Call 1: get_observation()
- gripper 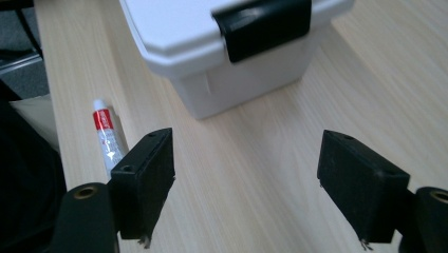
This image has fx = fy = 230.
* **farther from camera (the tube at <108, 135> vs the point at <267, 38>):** The tube at <108, 135>.
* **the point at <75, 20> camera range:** 36.1 cm.
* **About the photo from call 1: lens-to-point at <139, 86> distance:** 30.9 cm.
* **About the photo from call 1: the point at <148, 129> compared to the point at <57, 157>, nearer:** The point at <148, 129>.
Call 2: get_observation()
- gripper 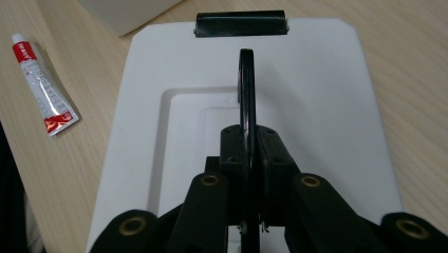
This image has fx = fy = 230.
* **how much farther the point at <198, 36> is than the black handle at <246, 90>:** 7.6 cm.
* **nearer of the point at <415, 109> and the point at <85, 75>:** The point at <415, 109>.
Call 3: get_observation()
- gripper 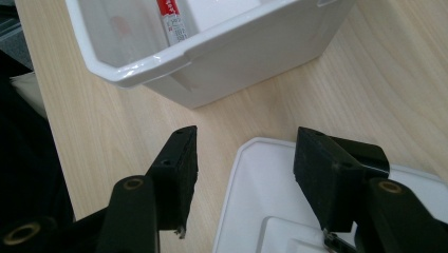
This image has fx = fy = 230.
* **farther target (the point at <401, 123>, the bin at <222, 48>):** The point at <401, 123>.
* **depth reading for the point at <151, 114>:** 25.3 cm.
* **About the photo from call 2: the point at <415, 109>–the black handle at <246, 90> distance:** 19.1 cm.
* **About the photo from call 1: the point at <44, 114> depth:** 38.4 cm.
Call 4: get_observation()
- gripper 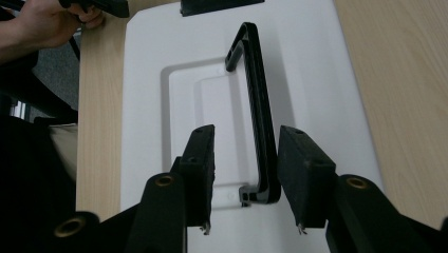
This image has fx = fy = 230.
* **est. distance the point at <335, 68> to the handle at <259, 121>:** 8.6 cm.
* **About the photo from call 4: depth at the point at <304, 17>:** 17.4 cm.
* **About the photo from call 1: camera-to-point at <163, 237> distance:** 24.0 cm.
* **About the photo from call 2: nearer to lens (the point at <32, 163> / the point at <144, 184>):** The point at <144, 184>.
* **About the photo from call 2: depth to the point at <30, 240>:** 23.3 cm.
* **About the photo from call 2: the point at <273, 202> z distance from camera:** 7.7 cm.
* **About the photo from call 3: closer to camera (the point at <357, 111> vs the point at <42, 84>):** The point at <357, 111>.
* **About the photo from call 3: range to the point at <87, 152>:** 26.0 cm.
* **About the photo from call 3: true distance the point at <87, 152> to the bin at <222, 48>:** 21.4 cm.
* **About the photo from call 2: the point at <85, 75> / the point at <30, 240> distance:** 18.2 cm.
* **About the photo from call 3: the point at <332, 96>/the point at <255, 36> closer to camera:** The point at <255, 36>.
